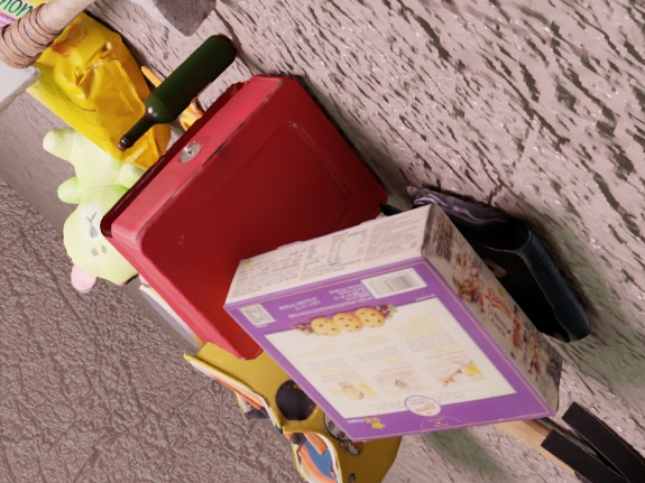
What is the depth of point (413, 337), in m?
0.59
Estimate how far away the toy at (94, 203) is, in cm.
116.8
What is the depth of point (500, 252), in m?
0.60
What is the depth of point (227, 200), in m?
0.64
